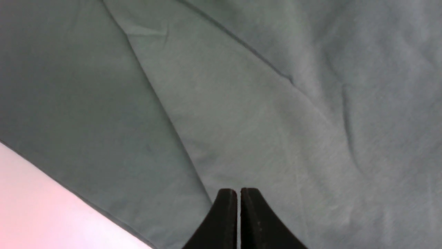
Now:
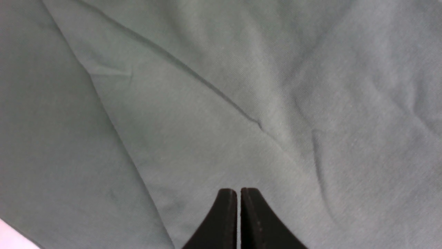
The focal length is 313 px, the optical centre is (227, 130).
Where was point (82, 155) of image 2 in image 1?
[120, 111]
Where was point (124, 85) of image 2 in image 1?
[160, 44]
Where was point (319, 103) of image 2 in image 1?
[350, 58]
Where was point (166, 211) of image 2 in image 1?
[200, 163]
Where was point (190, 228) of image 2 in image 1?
[222, 178]
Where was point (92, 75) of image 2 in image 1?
[128, 35]
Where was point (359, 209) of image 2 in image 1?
[385, 159]
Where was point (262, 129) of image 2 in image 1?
[293, 85]
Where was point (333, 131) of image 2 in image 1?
[363, 86]
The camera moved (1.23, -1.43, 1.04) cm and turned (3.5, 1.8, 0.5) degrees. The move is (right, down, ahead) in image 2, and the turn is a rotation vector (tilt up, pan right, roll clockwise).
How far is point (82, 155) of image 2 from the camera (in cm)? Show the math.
In image 1: (120, 111)
Lens distortion: small
Corrected for the turn = (120, 111) rotated by (-3.5, -1.8, -0.5) degrees = (109, 131)
Disparity in x = 109 - 82 = 27 px
Pixels from centre = 109 - 227 = -118 px
Depth = (focal length × move right - pixels from centre × move ahead) / disparity = (313 × 1.23 - (-118) × 1.04) / 27 = (384.99 - (-122.72)) / 27 = 507.71 / 27 = 18.8 cm
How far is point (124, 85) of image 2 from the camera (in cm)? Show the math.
In image 1: (160, 44)
Lens distortion: small
Corrected for the turn = (160, 44) rotated by (-3.5, -1.8, -0.5) degrees = (150, 64)
Disparity in x = 150 - 124 = 26 px
Pixels from centre = 150 - 227 = -77 px
Depth = (focal length × move right - pixels from centre × move ahead) / disparity = (313 × 1.23 - (-77) × 1.04) / 26 = (384.99 - (-80.08)) / 26 = 465.07 / 26 = 17.9 cm
